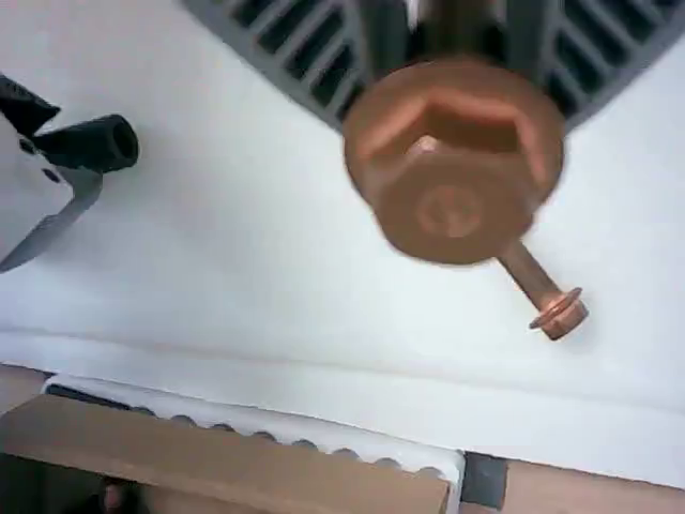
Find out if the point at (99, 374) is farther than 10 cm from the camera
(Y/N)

Y

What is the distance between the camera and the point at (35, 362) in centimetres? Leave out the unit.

28.2

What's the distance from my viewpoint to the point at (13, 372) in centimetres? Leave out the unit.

28.7

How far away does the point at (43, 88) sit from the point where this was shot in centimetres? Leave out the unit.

30.1

